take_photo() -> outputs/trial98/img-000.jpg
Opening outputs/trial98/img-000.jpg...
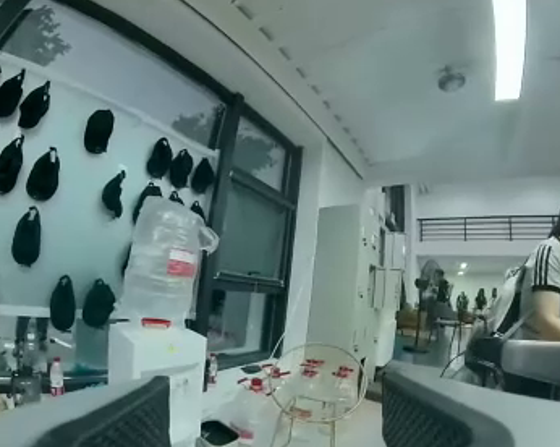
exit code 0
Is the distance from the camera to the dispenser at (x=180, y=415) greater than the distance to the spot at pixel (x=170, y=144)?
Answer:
No.
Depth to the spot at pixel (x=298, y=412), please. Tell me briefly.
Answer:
1.34 m or so.
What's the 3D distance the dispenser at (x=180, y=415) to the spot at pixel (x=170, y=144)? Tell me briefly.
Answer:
I'd say 1.57 m.
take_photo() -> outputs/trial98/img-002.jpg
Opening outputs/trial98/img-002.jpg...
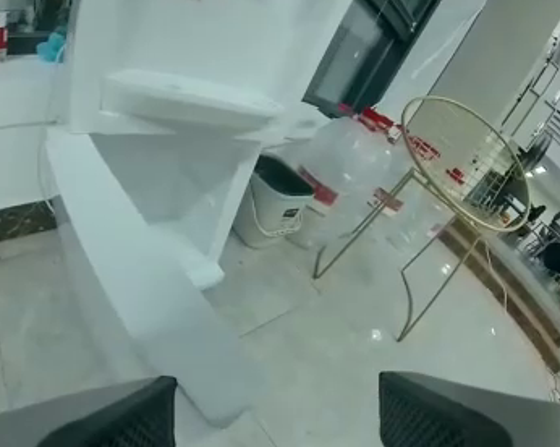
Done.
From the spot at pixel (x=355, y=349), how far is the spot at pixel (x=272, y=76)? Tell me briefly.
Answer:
I get 0.69 m.
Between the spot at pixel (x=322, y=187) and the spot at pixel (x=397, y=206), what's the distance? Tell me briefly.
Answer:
Roughly 0.54 m in a straight line.
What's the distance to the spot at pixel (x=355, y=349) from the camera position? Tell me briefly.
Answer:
About 0.64 m from the camera.
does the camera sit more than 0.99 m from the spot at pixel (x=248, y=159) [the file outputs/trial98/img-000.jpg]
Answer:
Yes.
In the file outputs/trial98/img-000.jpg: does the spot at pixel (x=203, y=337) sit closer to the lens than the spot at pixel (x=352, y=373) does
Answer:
Yes.
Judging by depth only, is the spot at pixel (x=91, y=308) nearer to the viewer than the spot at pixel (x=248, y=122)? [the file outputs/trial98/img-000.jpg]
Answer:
Yes.
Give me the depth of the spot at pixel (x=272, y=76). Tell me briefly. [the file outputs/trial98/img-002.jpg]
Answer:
Around 0.34 m.
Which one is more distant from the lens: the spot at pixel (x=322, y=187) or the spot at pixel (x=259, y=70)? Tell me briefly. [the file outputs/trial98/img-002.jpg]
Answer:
I think the spot at pixel (x=322, y=187).
